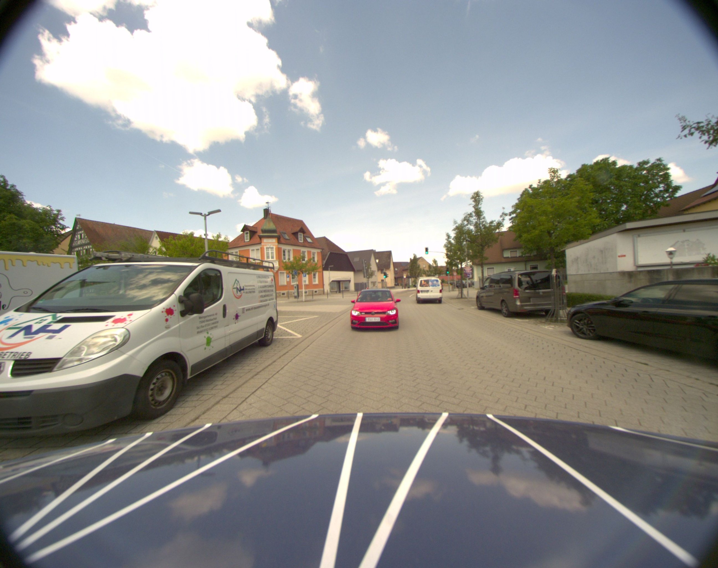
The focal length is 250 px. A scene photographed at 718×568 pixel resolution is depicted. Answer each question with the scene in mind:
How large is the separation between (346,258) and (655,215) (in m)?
41.3

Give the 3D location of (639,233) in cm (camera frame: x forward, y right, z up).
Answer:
(1001, 1107, 210)

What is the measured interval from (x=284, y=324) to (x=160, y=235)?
46.3 metres

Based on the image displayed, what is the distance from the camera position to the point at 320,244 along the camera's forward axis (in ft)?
140

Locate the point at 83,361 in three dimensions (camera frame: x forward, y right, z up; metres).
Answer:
(2.54, -2.78, -0.75)

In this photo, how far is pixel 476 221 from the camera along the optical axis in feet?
50.1

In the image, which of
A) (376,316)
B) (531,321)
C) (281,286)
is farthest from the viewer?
(281,286)

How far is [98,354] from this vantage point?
262cm

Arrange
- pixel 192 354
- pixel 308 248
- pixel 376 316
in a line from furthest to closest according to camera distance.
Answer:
pixel 308 248 > pixel 376 316 > pixel 192 354

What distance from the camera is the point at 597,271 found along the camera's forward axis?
11.6m

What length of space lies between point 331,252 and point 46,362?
1672 inches

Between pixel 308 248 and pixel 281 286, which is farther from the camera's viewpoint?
pixel 308 248

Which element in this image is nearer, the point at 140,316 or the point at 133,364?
the point at 133,364

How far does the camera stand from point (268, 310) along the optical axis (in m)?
6.38

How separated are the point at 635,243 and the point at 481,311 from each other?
21.0ft

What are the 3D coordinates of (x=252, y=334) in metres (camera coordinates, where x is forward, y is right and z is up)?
(5.52, -2.35, -1.03)

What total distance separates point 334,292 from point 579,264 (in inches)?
1398

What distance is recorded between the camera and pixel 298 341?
24.9 ft

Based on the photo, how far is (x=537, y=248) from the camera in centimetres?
866

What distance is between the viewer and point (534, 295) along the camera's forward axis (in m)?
9.38

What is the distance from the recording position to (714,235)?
883 cm

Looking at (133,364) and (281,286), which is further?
(281,286)

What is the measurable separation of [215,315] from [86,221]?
2465 inches
